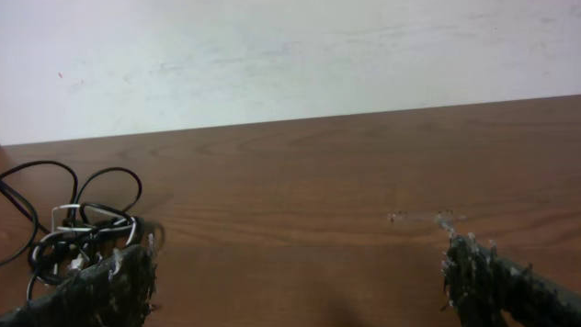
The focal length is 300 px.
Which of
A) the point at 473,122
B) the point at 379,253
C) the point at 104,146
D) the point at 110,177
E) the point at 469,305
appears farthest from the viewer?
the point at 104,146

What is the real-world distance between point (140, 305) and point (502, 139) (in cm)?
50.8

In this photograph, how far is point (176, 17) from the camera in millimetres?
574

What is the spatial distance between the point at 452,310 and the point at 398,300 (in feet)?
0.136

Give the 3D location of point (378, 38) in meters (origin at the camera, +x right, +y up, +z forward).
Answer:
(0.155, 0.223, 0.526)

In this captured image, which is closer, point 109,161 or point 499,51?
point 499,51

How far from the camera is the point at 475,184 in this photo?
36.5 cm

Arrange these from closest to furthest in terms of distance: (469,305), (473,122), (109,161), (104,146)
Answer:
(469,305)
(473,122)
(109,161)
(104,146)

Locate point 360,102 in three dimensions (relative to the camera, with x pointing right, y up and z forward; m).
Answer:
(0.139, 0.121, 0.592)

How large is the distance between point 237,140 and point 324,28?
10.33 inches

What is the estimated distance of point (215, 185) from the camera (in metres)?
0.460

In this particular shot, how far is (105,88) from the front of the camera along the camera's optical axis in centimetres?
68.9

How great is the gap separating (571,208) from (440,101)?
11.92 inches

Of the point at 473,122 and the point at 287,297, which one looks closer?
the point at 287,297

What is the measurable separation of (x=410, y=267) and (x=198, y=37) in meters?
0.551

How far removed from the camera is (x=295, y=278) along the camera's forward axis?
293 mm

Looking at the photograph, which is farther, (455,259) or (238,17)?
(238,17)

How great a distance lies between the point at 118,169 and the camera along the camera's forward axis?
1.840 ft

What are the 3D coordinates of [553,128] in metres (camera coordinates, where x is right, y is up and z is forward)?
(0.391, 0.053, 0.441)

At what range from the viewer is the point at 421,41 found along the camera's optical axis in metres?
0.517

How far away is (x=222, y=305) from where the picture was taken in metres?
0.281

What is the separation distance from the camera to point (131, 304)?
0.083 m

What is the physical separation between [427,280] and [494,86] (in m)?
0.434
